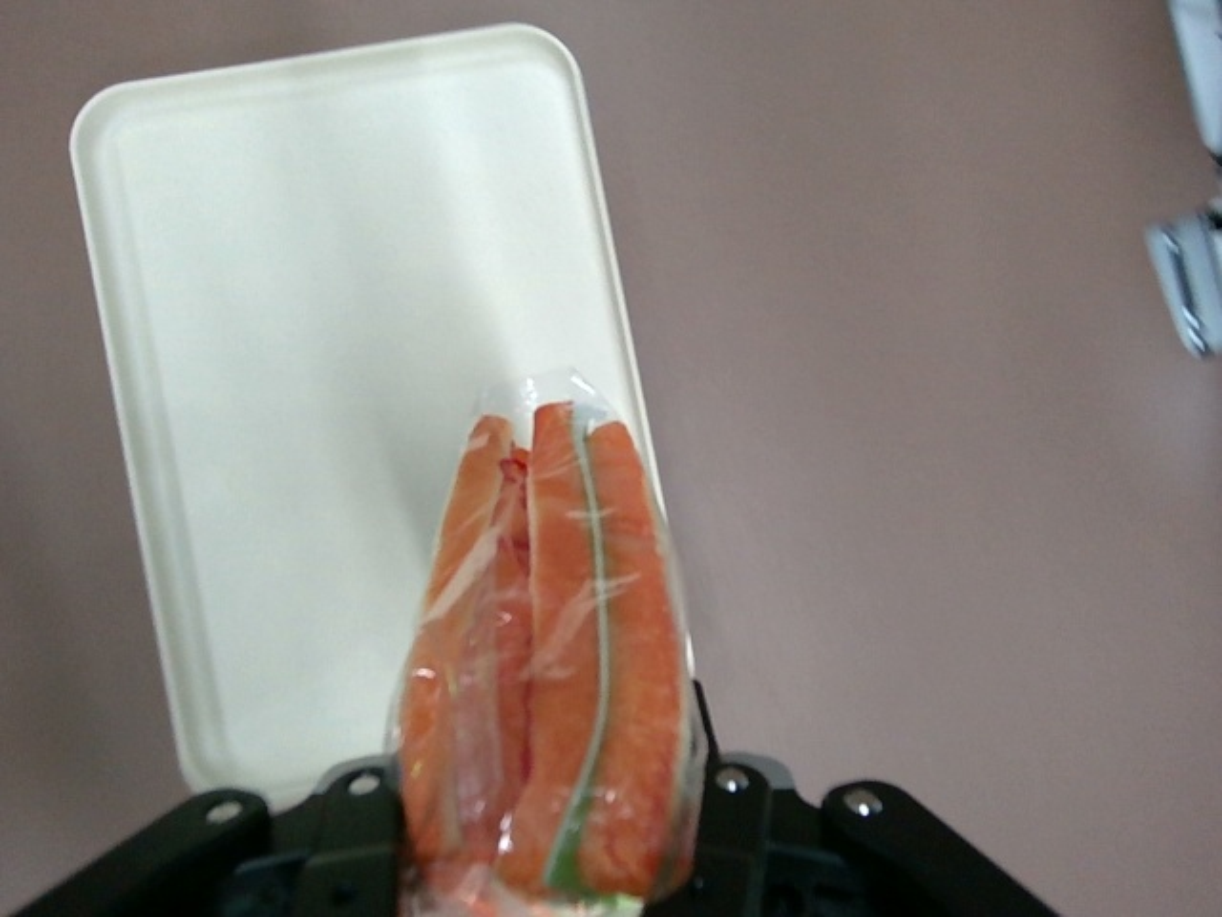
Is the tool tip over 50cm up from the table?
No.
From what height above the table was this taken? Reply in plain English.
It's 39.9cm up.
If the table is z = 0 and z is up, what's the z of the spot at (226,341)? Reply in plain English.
Its height is 0.0cm.
